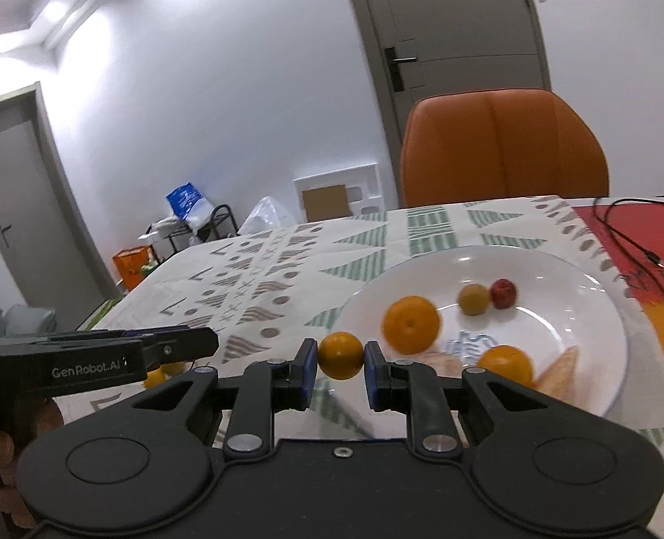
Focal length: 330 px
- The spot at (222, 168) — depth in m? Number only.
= 1.87
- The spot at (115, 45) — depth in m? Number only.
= 1.53
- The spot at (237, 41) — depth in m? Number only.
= 1.45
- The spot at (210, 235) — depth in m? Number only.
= 1.99
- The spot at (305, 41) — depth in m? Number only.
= 1.39
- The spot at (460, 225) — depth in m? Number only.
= 0.40
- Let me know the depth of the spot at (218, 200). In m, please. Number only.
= 1.99
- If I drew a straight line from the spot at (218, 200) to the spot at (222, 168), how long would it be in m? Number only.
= 0.21
